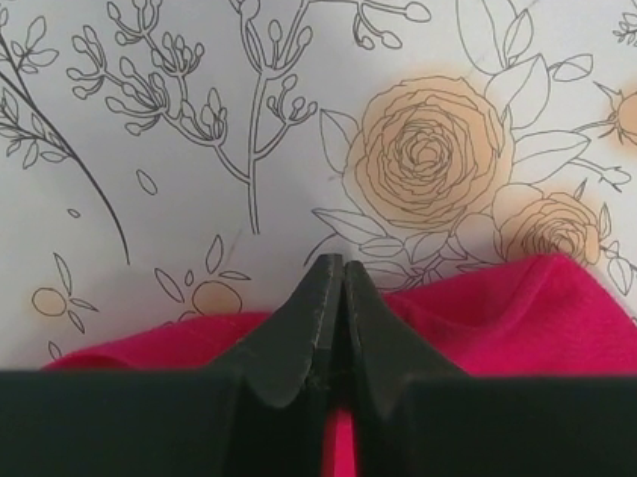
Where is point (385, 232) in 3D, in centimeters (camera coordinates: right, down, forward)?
(1.7, -0.2, 15.0)

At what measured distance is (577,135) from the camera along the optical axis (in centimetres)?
14.1

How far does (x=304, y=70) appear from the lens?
0.441ft

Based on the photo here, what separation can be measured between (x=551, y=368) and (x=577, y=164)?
5.4cm

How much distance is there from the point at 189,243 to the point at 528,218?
8.6 cm

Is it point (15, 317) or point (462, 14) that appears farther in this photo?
point (15, 317)

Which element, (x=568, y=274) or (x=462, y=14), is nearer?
(x=462, y=14)

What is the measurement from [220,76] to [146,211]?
0.038m

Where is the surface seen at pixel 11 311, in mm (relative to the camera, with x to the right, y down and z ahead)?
(-78, 18, 155)

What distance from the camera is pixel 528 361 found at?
154mm

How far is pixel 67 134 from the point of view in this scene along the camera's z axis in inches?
5.46

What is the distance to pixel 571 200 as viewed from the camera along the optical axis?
5.82 inches

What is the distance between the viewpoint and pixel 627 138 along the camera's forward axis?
0.142 metres

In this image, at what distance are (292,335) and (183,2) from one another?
3.10 inches

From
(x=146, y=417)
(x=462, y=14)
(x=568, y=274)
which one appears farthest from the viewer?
(x=568, y=274)

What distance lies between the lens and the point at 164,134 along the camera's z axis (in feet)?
0.456

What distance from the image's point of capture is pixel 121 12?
0.423 ft
